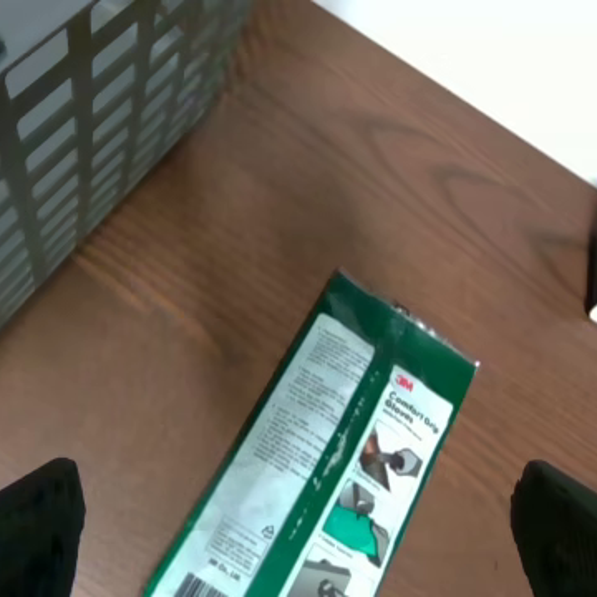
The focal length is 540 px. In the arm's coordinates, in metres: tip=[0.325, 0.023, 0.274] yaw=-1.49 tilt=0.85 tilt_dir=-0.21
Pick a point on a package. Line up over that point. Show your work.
Package: at (292, 533)
Spot straight below the gripper: (157, 493)
Offset right in the image ≈ 0.087 m
Offset up in the image ≈ -0.023 m
Image right, in the arm's axes = (cos(yaw), sin(yaw)) = (cos(-1.49), sin(-1.49)) = (0.081, -0.997)
Image up, in the arm's axes = (-sin(yaw), cos(yaw)) = (0.997, 0.081)
Move = offset right × image right + offset up × image up = 0.087 × (0.081, -0.997) + (-0.023) × (0.997, 0.081) = (-0.016, -0.089) m
Goal = tip + move = (0.325, 0.023) + (-0.016, -0.089) = (0.309, -0.066) m
Distance to move = √((-0.016)² + (-0.089)²) = 0.090 m
Lined up already (within 0.02 m)? 0.090 ≥ 0.02, so no
